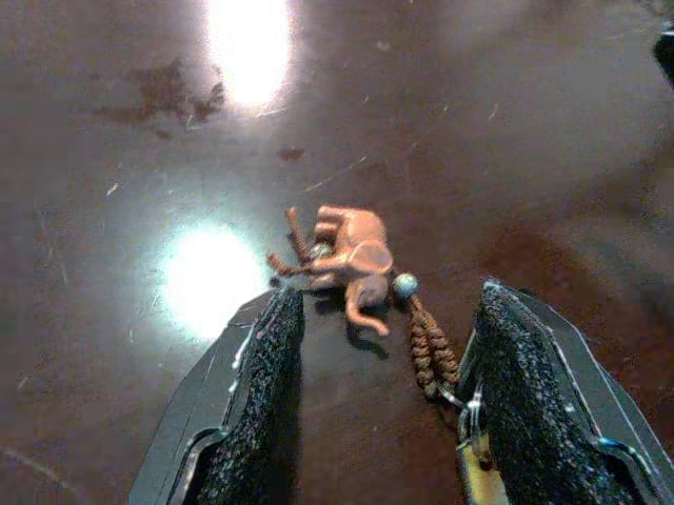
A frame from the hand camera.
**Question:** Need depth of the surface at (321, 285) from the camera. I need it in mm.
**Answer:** Somewhere near 120 mm.

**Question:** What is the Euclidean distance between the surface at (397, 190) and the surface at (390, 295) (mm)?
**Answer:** They're about 38 mm apart.

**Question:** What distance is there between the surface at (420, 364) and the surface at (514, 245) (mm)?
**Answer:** 55 mm or so.

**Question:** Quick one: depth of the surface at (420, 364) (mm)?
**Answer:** The depth is 116 mm.

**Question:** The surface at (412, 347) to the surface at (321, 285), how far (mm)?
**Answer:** approx 31 mm

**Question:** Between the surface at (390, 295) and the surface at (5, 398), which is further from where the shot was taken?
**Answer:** The surface at (390, 295) is the more distant one.

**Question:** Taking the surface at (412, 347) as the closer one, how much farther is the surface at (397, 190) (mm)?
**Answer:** Looks like 26 mm.

